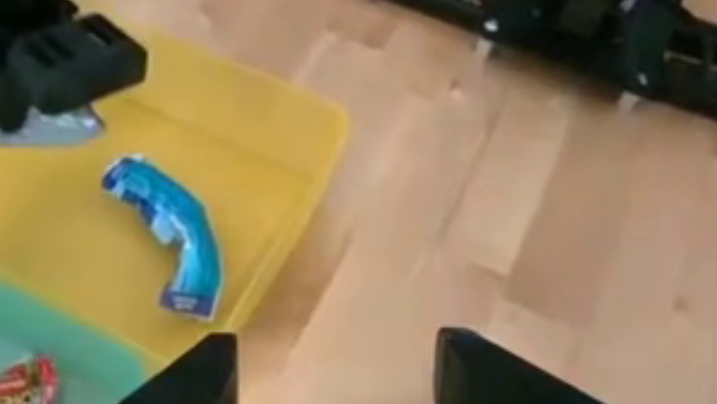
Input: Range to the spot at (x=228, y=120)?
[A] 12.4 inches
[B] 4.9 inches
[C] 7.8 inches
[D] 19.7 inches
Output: [D]
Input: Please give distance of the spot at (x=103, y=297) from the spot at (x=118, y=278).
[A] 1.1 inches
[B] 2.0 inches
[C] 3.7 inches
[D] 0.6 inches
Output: [D]
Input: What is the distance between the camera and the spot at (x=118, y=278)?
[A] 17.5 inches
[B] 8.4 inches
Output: [A]
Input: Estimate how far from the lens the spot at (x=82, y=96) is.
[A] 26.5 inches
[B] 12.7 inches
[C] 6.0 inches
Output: [B]
